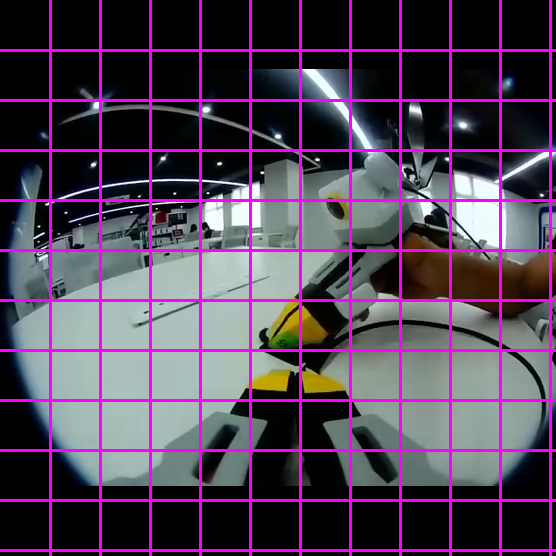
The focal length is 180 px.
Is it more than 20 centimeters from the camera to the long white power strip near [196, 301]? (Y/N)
Y
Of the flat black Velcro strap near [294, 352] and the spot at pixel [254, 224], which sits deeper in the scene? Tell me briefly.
The spot at pixel [254, 224].
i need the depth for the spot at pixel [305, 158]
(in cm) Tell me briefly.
About 359 centimeters.
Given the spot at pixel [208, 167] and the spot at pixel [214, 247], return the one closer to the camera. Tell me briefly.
Looks like the spot at pixel [214, 247].
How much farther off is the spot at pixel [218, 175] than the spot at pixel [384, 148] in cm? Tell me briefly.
by 176 centimeters
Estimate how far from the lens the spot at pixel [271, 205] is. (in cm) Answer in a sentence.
It's 420 centimeters away.
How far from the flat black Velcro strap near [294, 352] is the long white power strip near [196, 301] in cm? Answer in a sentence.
I'd say 20 centimeters.
